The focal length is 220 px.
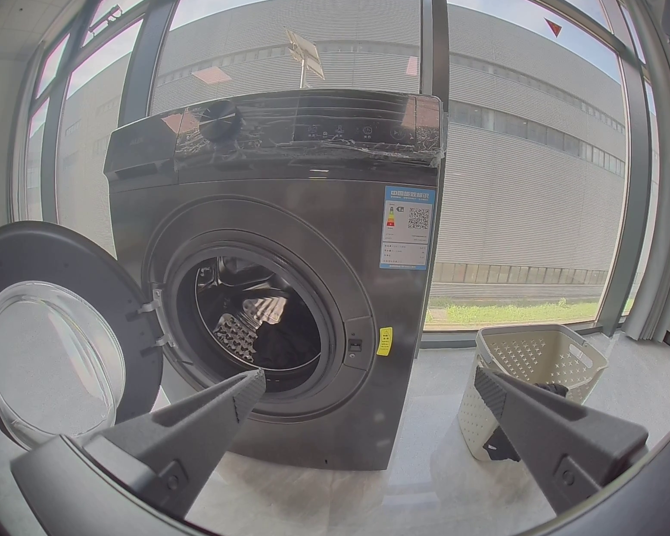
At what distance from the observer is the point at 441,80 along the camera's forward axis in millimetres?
590

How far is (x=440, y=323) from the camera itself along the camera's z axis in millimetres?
1008

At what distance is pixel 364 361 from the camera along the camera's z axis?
358 mm

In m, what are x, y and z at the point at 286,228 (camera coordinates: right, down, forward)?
(-0.067, -0.053, 0.304)

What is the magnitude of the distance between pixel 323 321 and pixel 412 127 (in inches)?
11.84

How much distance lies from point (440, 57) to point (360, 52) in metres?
0.341

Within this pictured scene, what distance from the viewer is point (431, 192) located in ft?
0.862

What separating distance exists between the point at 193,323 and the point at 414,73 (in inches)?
45.18

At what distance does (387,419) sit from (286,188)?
1.524 feet

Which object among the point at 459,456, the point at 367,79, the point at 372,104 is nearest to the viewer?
the point at 372,104

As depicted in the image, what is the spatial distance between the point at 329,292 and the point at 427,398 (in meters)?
0.706

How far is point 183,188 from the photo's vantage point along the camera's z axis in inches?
11.82

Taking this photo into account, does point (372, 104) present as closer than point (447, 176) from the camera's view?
Yes

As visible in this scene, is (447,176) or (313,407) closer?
(313,407)

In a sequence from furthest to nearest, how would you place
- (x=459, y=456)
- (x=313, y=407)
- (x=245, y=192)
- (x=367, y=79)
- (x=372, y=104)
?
(x=367, y=79)
(x=459, y=456)
(x=313, y=407)
(x=245, y=192)
(x=372, y=104)

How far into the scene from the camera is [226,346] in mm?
497

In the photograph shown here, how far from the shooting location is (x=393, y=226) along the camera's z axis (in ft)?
0.924

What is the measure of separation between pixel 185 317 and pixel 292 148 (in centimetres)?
38.2

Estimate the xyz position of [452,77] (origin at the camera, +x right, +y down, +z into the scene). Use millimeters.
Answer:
(433, -745, 619)

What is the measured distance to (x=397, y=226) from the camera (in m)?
0.281

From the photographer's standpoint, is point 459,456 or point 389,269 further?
point 459,456

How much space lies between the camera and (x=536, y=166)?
0.701m

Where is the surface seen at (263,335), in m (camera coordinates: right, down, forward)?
(-0.175, 0.164, 0.533)
